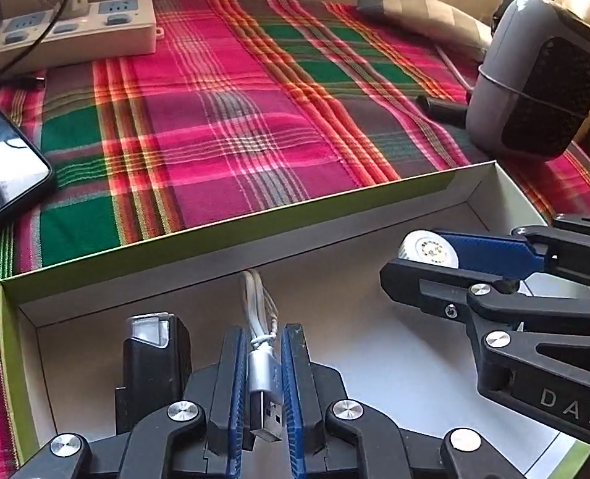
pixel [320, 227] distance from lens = 6.2 in
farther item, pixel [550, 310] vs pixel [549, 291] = pixel [549, 291]
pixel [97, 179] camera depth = 6.6 in
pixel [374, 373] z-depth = 5.6 in
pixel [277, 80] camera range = 10.3 in
